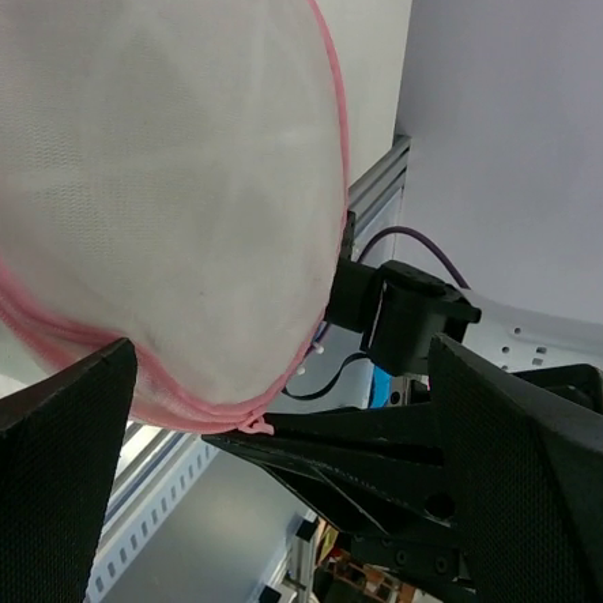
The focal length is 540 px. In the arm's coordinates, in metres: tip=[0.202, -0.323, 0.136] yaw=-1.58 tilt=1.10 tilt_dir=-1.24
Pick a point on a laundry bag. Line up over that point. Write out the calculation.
Laundry bag: pixel (106, 159)
Where the gripper would land: (166, 307)
Offset right in the image ≈ 0.006 m (measured in the arm's xy plane; from this camera angle, the point appears left of the landing spot)
Offset up in the image ≈ 0.042 m
Image right, in the arm's axes = (cos(yaw), sin(yaw)) = (cos(-1.58), sin(-1.58)) = (-0.009, -1.000)
Image up, in the arm's axes = (-sin(yaw), cos(yaw)) = (1.000, -0.009)
Move = offset right × image right + offset up × image up = 0.006 × (-0.009, -1.000) + 0.042 × (1.000, -0.009) = (0.042, -0.006) m
Goal = tip + move = (0.202, -0.323) + (0.042, -0.006) = (0.244, -0.329) m
Distance to move = √(0.042² + (-0.006)²) = 0.042 m
Lined up before the move (within 0.02 m)? 0.042 ≥ 0.02, so no
